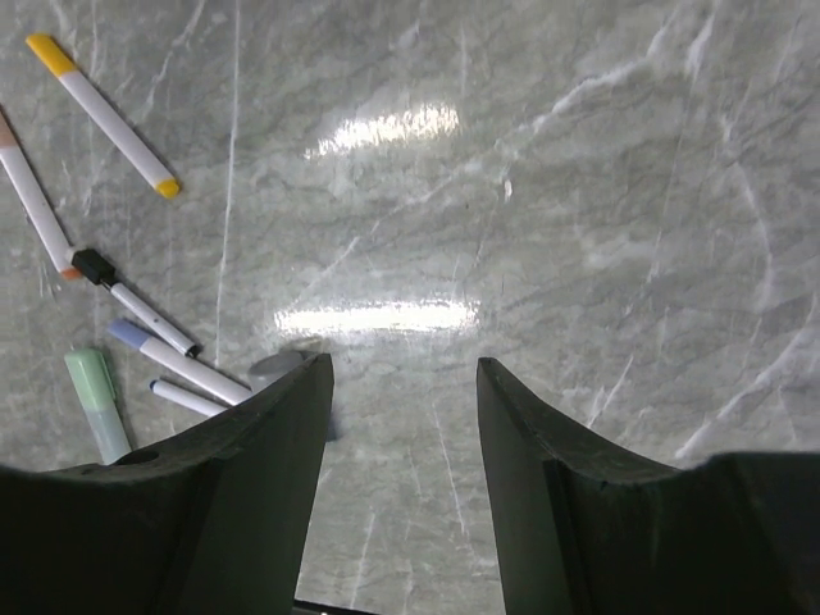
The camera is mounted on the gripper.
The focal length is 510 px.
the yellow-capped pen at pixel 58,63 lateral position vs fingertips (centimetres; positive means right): -20.8
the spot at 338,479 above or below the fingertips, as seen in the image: below
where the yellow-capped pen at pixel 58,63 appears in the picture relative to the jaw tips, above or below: above
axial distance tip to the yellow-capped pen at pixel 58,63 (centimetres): 21.2
